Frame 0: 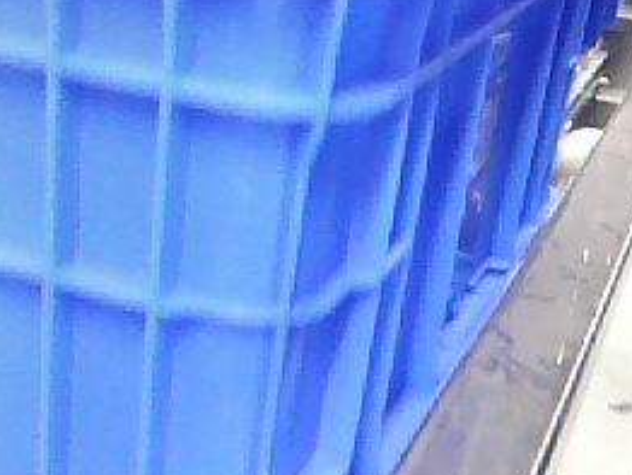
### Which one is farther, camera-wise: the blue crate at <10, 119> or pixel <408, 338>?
Pixel <408, 338>.

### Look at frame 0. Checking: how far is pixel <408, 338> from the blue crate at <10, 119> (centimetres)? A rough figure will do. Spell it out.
Seventeen centimetres.

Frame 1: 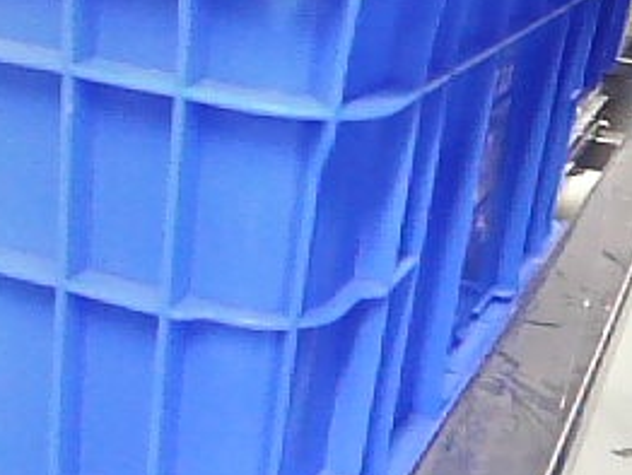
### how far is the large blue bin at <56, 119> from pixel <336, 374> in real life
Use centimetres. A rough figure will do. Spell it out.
Nine centimetres.

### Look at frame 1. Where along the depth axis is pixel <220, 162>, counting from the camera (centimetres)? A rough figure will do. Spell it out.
Twenty-five centimetres.

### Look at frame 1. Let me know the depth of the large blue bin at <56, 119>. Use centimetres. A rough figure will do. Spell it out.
Twenty-six centimetres.

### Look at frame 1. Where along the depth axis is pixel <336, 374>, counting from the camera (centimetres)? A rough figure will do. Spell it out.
Twenty-nine centimetres.

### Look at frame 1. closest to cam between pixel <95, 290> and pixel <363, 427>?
Pixel <95, 290>.

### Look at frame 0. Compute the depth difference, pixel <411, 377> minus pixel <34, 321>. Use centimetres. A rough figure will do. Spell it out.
Eleven centimetres.

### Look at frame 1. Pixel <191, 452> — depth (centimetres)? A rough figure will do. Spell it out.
Twenty-eight centimetres.

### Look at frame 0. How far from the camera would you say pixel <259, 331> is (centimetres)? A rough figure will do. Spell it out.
Twenty-six centimetres.

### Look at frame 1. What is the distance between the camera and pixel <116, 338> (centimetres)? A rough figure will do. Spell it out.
Twenty-seven centimetres.

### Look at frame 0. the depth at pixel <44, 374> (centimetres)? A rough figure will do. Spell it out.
Twenty-seven centimetres.

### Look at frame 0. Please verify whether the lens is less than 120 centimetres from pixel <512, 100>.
Yes.

